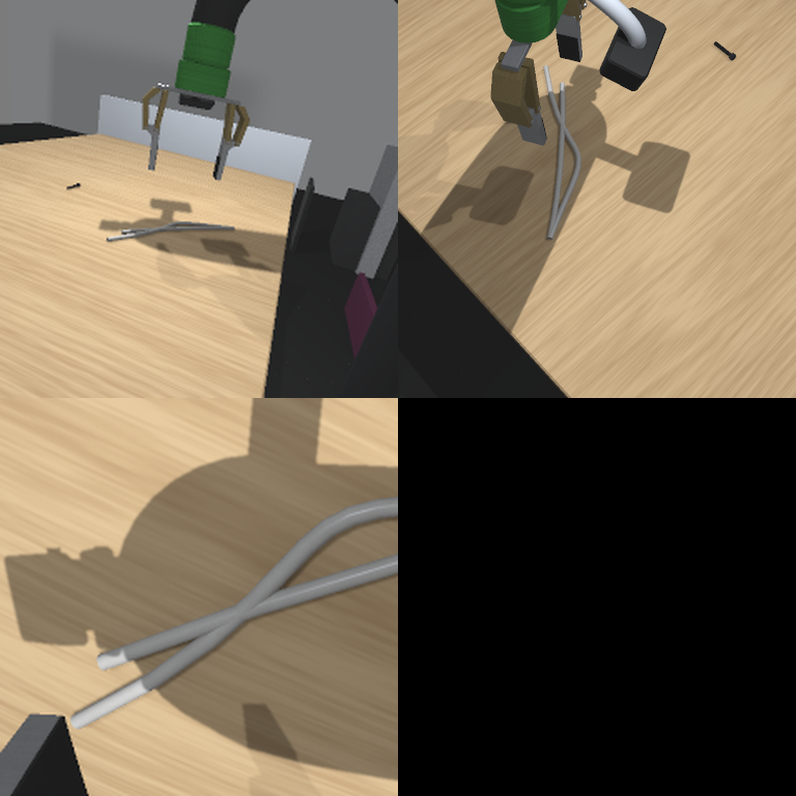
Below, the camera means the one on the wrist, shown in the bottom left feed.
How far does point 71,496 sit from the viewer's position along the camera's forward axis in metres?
0.214

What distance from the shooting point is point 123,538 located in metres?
0.215

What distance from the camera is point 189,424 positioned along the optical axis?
19.4cm

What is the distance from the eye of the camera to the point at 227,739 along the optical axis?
240 mm
